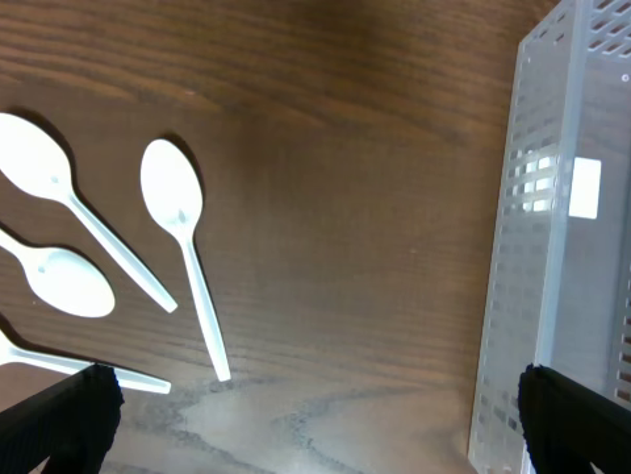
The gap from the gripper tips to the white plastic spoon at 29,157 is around 0.28 meters.
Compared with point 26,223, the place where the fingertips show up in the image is lower.
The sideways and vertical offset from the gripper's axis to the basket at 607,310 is 0.23 meters right and 0.12 meters down.
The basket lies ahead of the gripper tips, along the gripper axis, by 0.20 meters.
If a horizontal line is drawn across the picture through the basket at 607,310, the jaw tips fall below it.
